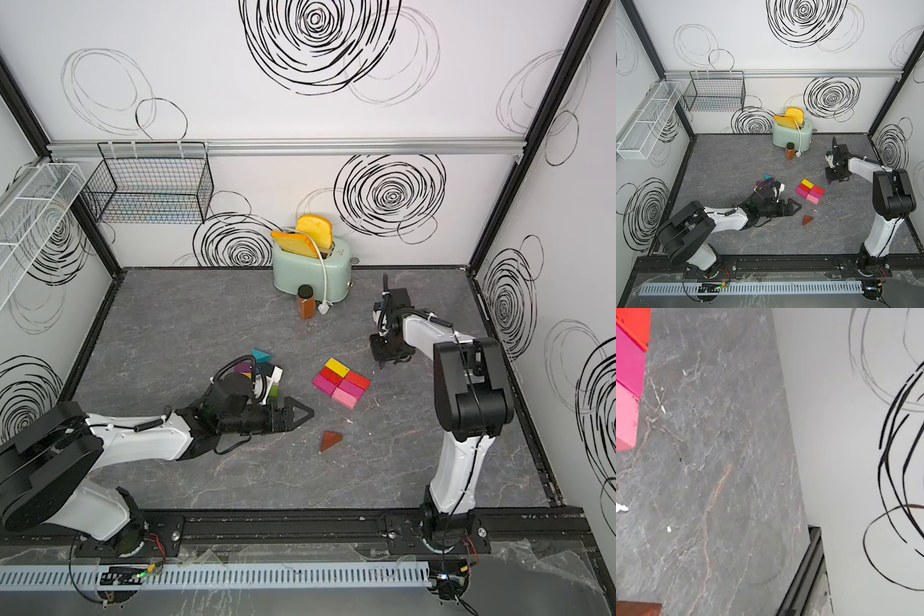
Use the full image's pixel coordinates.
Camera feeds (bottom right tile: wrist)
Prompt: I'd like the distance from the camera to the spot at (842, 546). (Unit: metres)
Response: I'd estimate 0.688 metres.

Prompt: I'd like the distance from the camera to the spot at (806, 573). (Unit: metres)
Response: I'd estimate 0.580 metres.

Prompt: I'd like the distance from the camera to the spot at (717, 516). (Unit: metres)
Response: I'd estimate 0.337 metres.

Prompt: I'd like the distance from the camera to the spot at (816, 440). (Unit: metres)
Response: I'd estimate 0.657 metres.

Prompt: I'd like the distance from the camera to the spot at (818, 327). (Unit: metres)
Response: I'd estimate 0.624 metres.

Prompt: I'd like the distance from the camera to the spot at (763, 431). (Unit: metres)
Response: I'd estimate 0.481 metres.

